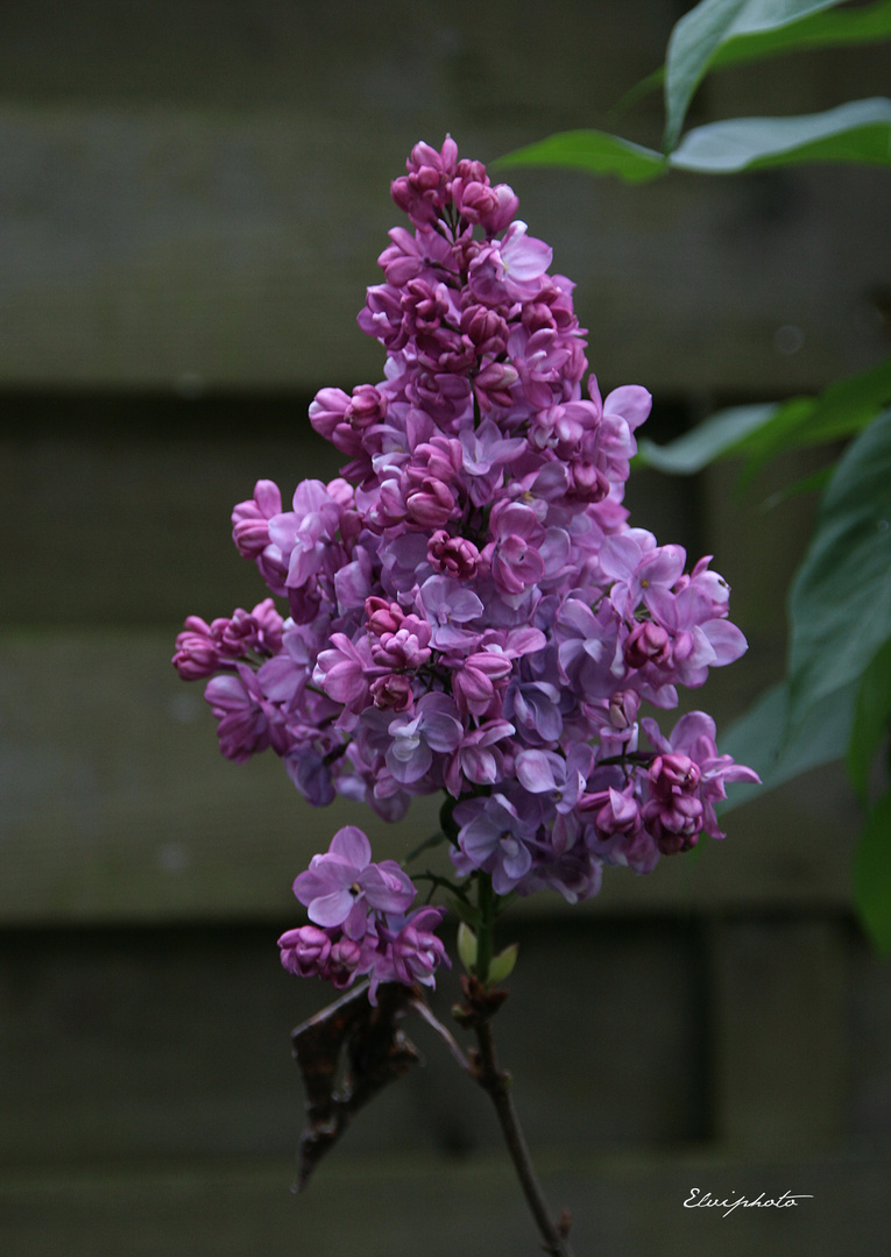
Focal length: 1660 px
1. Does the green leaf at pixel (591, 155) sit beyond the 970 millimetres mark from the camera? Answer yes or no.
no
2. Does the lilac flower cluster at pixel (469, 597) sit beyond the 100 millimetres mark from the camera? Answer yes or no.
yes
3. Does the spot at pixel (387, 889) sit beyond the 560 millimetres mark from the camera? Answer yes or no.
no
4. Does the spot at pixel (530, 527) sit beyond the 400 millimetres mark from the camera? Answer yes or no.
no
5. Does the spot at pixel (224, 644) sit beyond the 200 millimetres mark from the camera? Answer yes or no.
yes
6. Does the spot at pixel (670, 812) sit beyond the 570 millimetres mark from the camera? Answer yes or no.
no
